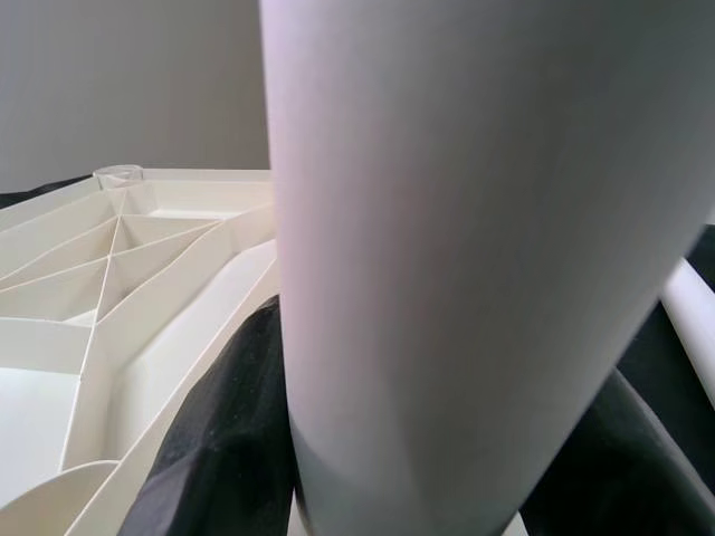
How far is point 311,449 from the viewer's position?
61 millimetres

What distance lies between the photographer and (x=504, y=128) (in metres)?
0.044

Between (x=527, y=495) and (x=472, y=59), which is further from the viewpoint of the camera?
(x=527, y=495)

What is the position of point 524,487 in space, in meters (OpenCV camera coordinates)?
(0.023, 0.031, 0.062)

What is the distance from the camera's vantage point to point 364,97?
0.046 meters

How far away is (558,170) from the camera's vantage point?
4.5cm

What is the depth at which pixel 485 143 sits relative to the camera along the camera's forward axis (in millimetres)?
44

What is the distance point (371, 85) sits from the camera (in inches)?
1.78

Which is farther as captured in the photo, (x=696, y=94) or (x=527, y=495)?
(x=527, y=495)

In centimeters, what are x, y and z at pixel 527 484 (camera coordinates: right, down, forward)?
(2.3, 3.1, 6.2)

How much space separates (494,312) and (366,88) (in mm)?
29

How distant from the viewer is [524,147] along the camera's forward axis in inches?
1.74

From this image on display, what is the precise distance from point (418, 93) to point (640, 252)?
3.1 centimetres

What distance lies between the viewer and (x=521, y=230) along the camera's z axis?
0.157 feet

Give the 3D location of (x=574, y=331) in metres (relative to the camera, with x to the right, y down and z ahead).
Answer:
(0.027, 0.008, 0.056)

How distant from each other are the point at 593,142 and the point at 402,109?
0.019m

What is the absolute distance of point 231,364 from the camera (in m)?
0.064

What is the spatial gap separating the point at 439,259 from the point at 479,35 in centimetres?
2.3

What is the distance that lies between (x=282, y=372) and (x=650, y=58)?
56 millimetres

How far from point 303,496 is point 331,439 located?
0.60 inches
